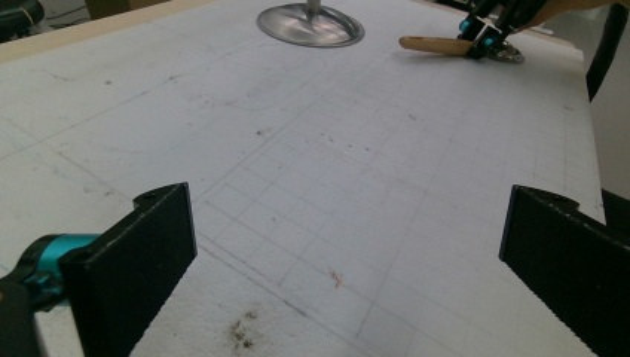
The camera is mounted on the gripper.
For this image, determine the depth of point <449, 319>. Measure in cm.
Its depth is about 16.8 cm.

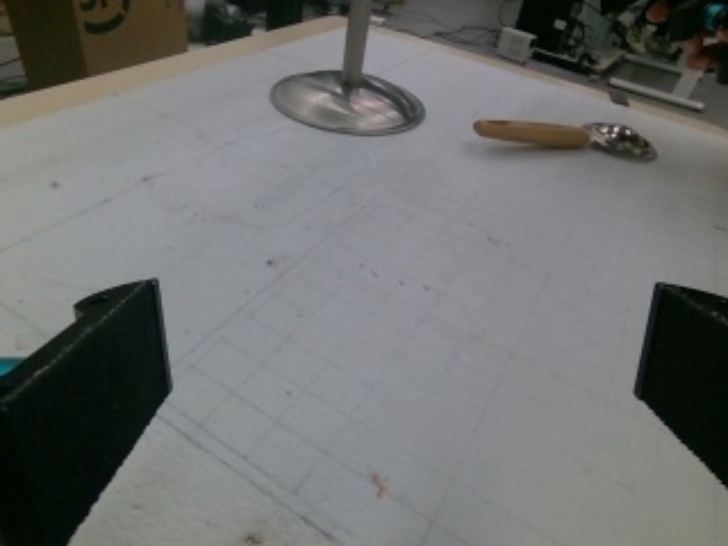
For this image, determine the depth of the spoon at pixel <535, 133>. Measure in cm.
Its depth is about 43.5 cm.

